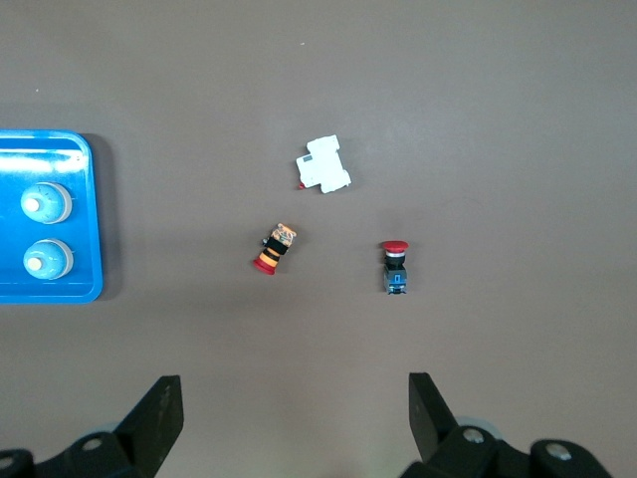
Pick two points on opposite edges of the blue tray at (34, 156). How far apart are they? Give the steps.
Physical size ≈ 26.3 cm
Edge pixels: (51, 130), (51, 303)
Size in the image = 303 - 130 = 173 px
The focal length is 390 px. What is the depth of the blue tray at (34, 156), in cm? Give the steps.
Distance = focal length * physical size / size in the image = 390 * 26.3 / 173 = 59.3 cm
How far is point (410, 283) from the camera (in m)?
0.62
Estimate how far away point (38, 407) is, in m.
0.66
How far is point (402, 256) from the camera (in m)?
0.58
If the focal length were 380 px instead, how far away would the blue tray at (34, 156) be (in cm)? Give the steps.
Distance = focal length * physical size / size in the image = 380 * 26.3 / 173 = 57.8 cm
